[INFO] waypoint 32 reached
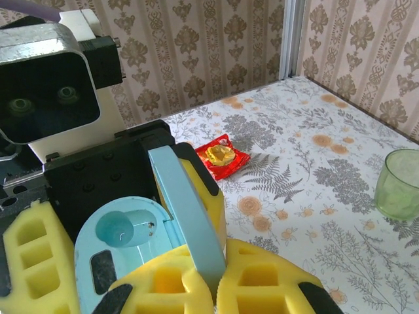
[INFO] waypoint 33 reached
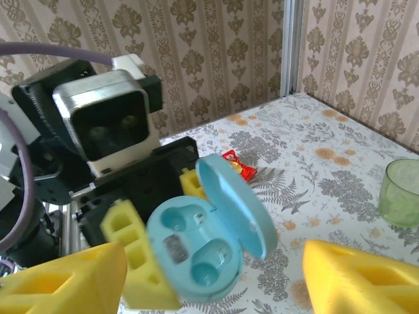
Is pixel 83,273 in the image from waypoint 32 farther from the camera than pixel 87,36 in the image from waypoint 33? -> no
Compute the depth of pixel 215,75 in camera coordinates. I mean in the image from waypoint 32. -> ~0.770 m
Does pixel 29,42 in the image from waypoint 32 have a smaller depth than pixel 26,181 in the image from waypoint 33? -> yes
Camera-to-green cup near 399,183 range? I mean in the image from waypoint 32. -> ~0.354 m
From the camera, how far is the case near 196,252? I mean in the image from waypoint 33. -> ~0.127 m
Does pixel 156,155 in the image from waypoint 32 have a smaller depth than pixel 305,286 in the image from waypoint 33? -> yes
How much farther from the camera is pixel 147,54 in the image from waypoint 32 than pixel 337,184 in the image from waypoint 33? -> 0.144 m
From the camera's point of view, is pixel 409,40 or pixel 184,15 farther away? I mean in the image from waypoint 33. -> pixel 184,15
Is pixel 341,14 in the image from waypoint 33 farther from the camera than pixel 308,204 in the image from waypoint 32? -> yes
